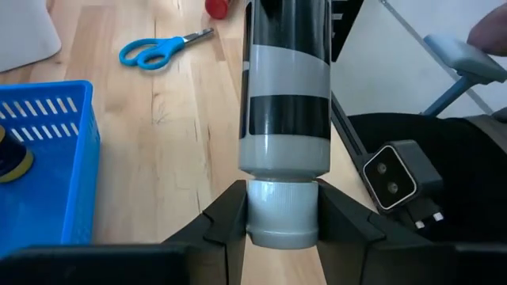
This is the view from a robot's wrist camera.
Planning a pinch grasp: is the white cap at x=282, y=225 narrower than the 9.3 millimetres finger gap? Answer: No
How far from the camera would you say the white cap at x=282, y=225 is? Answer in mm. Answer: 81 millimetres.
